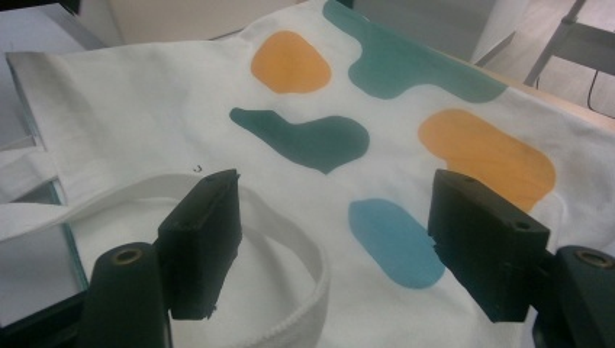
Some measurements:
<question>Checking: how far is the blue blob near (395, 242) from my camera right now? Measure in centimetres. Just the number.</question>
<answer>20.0</answer>
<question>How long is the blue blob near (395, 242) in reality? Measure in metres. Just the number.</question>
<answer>0.069</answer>
